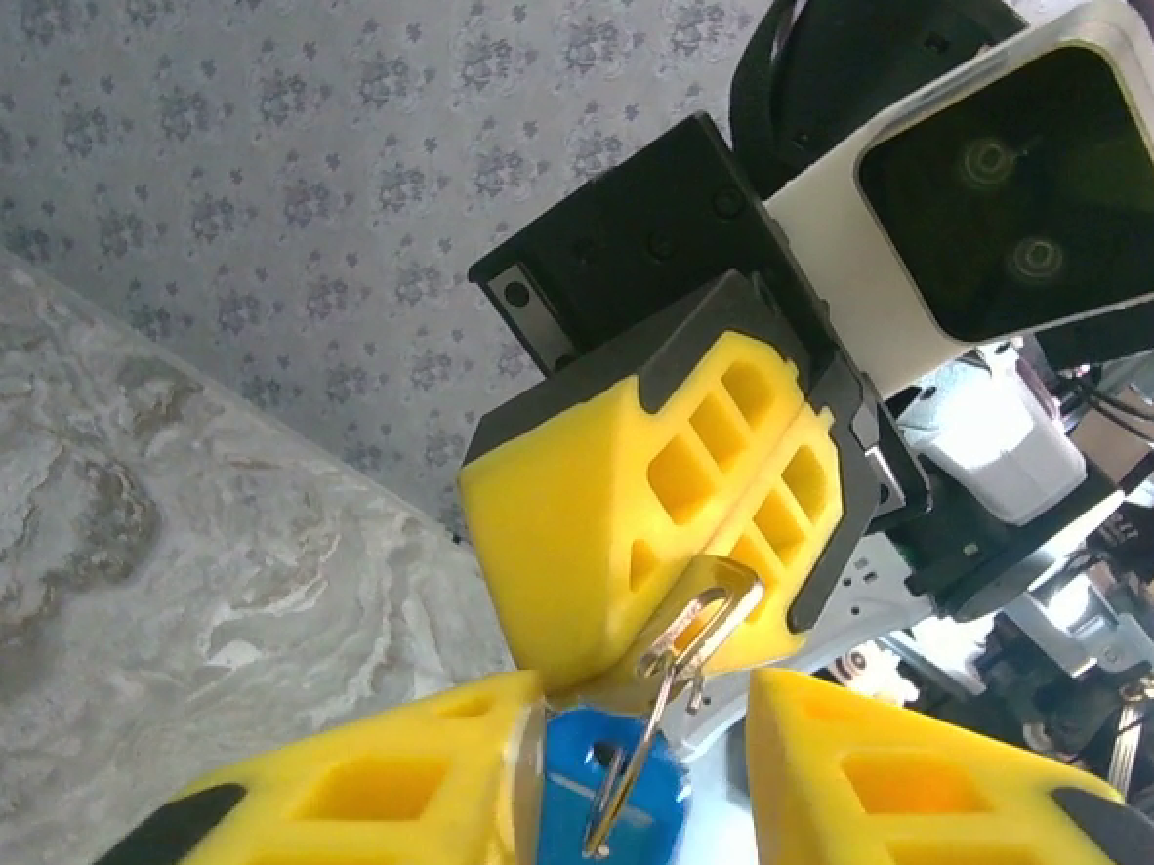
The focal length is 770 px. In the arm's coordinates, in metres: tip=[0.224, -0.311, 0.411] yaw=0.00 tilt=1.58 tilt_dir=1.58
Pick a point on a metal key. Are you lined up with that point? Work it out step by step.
Metal key: at (733, 573)
Going straight down, the gripper lands at: (645, 711)
Gap right in the image ≈ 0.001 m
Gap up in the image ≈ 0.010 m
Image right, in the arm's axes = (cos(yaw), sin(yaw)) = (cos(0.00), sin(0.00)) = (1.000, 0.000)
Image up, in the arm's axes = (-sin(yaw), cos(yaw)) = (0.000, 1.000)
Move = gap right × image right + gap up × image up = 0.001 × (1.000, 0.000) + 0.010 × (0.000, 1.000) = (0.001, 0.010) m
Goal = tip + move = (0.224, -0.311) + (0.001, 0.010) = (0.225, -0.301) m
Distance to move = √(0.001² + 0.010²) = 0.010 m
Lined up (within 0.02 m)? 0.010 < 0.02, so yes
